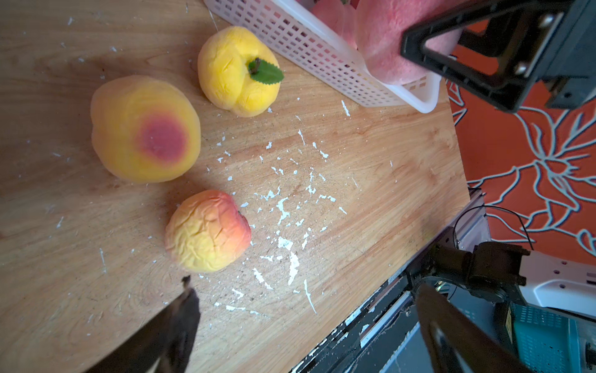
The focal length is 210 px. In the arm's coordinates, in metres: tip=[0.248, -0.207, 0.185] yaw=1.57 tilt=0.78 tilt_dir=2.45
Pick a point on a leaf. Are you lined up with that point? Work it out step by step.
Leaf: pixel (265, 73)
Spot straight below the gripper: (237, 252)
Gap right in the picture ≈ 0.016 m
Gap up in the picture ≈ 0.151 m
Picture right, in the arm's axes = (cos(yaw), sin(yaw)) = (cos(1.57), sin(1.57)) = (0.001, 1.000)
Picture up, in the arm's axes = (-sin(yaw), cos(yaw)) = (-1.000, 0.001)
Move = gap right × picture right + gap up × picture up = 0.016 × (0.001, 1.000) + 0.151 × (-1.000, 0.001) = (-0.151, 0.016) m
Target = tip + move = (0.248, -0.207) + (-0.151, 0.016) = (0.097, -0.191) m
Length of the move = √((-0.151)² + 0.016²) = 0.152 m
Lined up (within 0.02 m)? 0.152 ≥ 0.02, so no
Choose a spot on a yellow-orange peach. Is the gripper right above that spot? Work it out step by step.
Yellow-orange peach: pixel (208, 229)
Spot straight below the gripper: (237, 252)
Gap right in the picture ≈ -0.026 m
Gap up in the picture ≈ 0.021 m
Picture right, in the arm's axes = (cos(yaw), sin(yaw)) = (cos(1.57), sin(1.57)) = (0.001, 1.000)
Picture up, in the arm's axes = (-sin(yaw), cos(yaw)) = (-1.000, 0.001)
Move = gap right × picture right + gap up × picture up = -0.026 × (0.001, 1.000) + 0.021 × (-1.000, 0.001) = (-0.021, -0.026) m
Target = tip + move = (0.248, -0.207) + (-0.021, -0.026) = (0.227, -0.233) m
Length of the move = √((-0.021)² + (-0.026)²) = 0.033 m
Lined up (within 0.02 m)? 0.033 ≥ 0.02, so no
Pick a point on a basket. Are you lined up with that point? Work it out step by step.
Basket: pixel (286, 14)
Spot straight below the gripper: (237, 252)
Gap right in the picture ≈ 0.026 m
Gap up in the picture ≈ 0.195 m
Picture right, in the arm's axes = (cos(yaw), sin(yaw)) = (cos(1.57), sin(1.57)) = (0.001, 1.000)
Picture up, in the arm's axes = (-sin(yaw), cos(yaw)) = (-1.000, 0.001)
Move = gap right × picture right + gap up × picture up = 0.026 × (0.001, 1.000) + 0.195 × (-1.000, 0.001) = (-0.195, 0.026) m
Target = tip + move = (0.248, -0.207) + (-0.195, 0.026) = (0.053, -0.181) m
Length of the move = √((-0.195)² + 0.026²) = 0.197 m
Lined up (within 0.02 m)? 0.197 ≥ 0.02, so no
